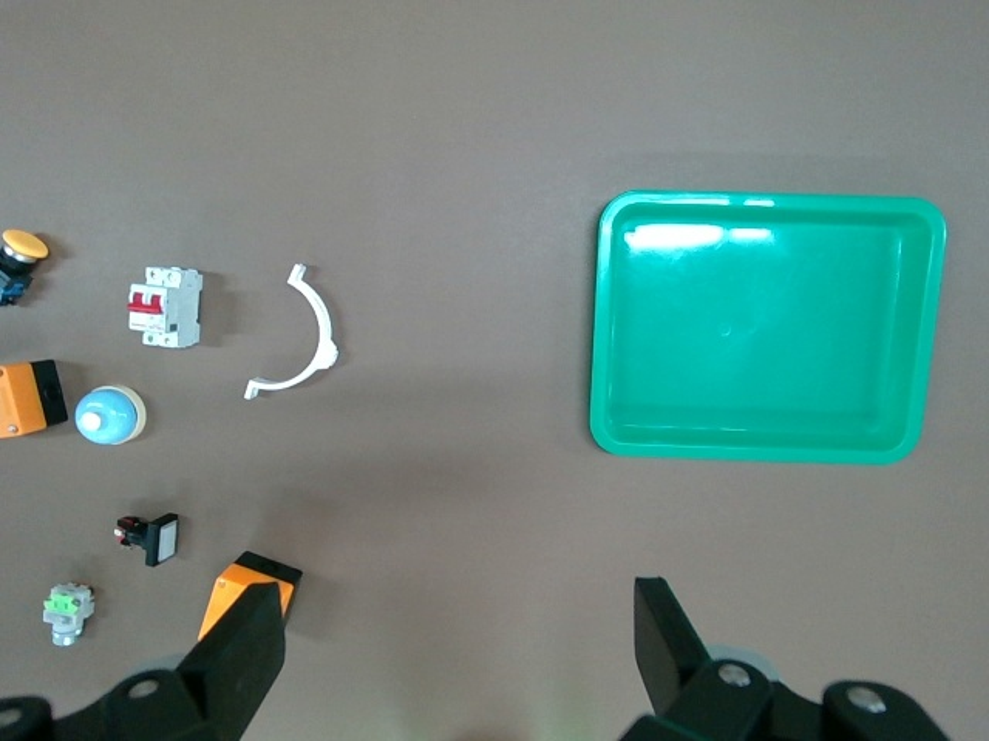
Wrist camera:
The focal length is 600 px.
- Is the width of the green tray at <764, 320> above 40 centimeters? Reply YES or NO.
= NO
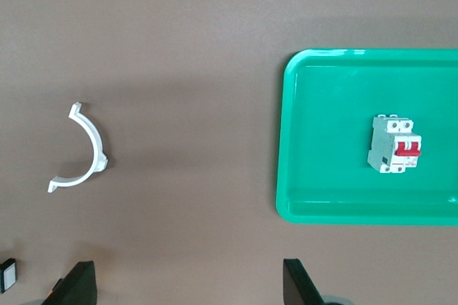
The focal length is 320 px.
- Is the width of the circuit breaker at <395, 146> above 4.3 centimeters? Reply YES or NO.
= YES
